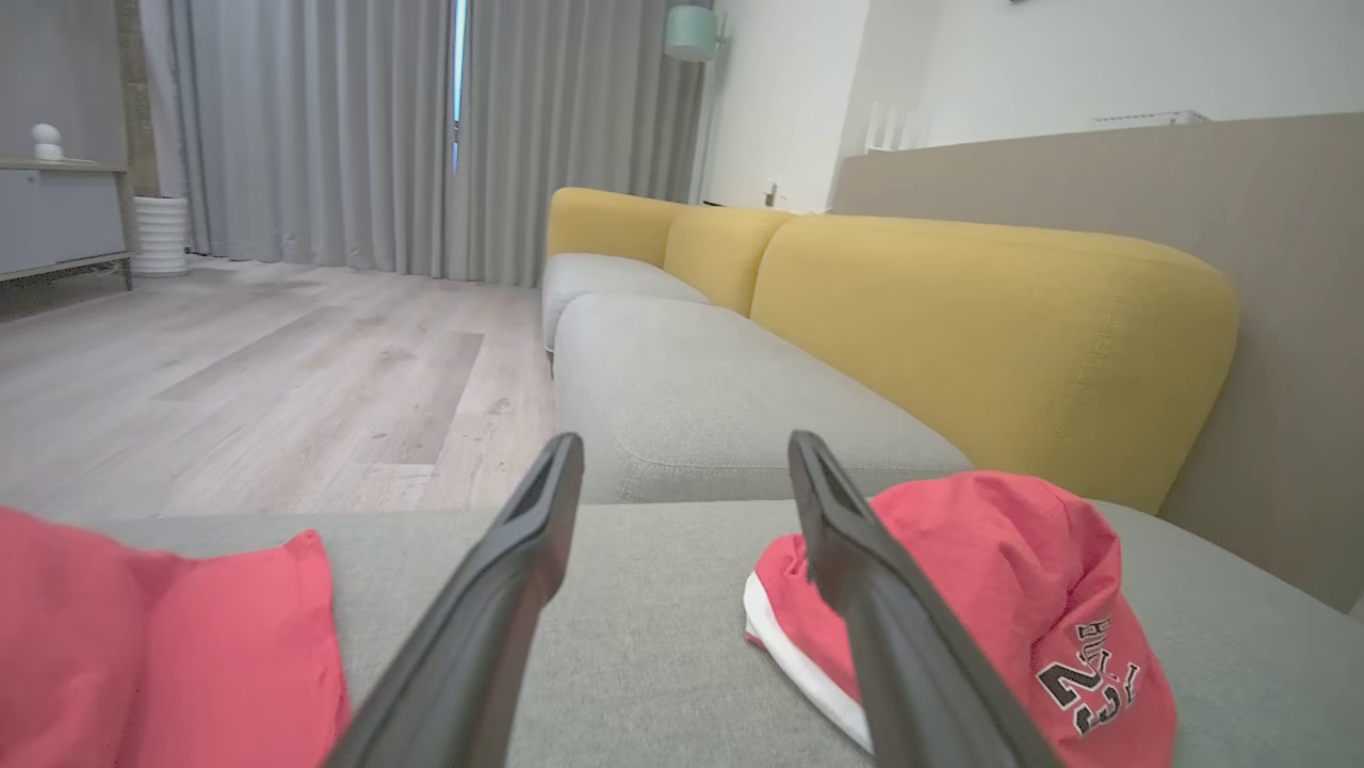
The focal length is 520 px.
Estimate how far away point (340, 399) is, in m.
1.401
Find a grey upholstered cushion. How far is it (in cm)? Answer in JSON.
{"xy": [688, 390], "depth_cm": 77.0}
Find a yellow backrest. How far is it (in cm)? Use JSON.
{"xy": [1044, 337], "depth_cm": 72.3}
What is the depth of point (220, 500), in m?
0.927
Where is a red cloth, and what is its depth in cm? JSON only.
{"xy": [173, 654], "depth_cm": 23.1}
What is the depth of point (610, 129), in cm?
329.1
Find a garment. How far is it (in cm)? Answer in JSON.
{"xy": [1010, 542], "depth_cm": 24.5}
